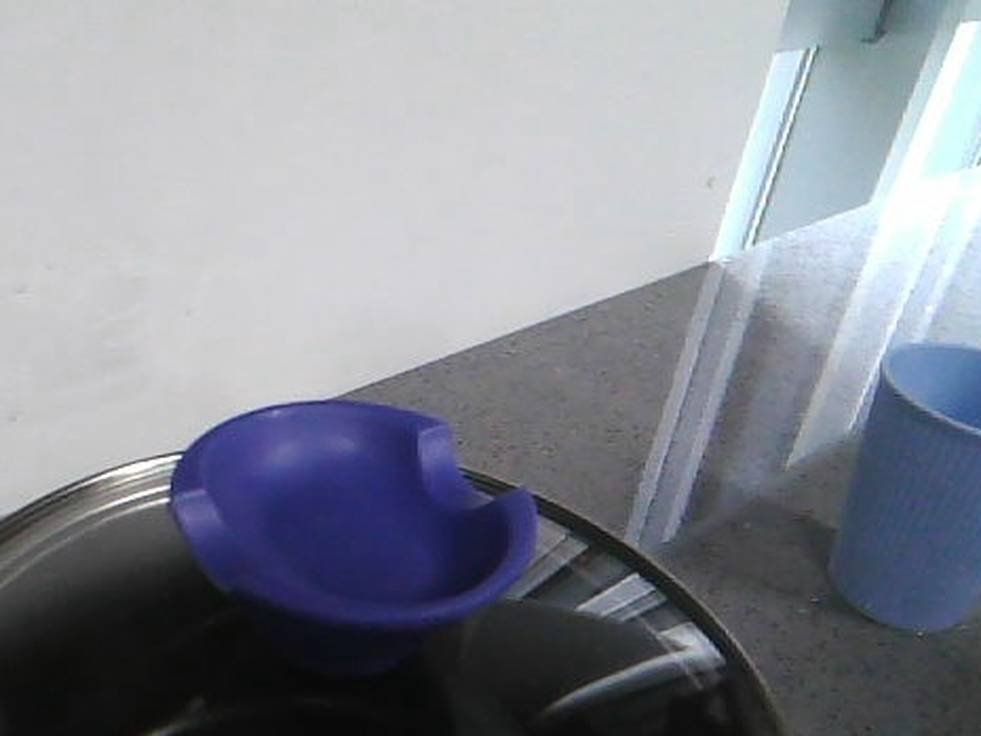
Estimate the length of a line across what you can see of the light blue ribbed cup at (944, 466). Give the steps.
True span ≈ 11.8 cm
Edges: (902, 628), (976, 348)
Span in the image = √((976 - 902)² + (628 - 348)²) = 290 px
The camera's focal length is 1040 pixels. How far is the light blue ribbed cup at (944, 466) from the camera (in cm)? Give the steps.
Depth = focal length × true span / span in the image = 1040 × 11.8 / 290 = 42.3 cm
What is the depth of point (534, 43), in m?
0.525
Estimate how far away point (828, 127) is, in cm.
144.5
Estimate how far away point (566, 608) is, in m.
0.220
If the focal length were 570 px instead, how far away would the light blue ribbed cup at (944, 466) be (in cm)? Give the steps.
Depth = focal length × true span / span in the image = 570 × 11.8 / 290 = 23.2 cm
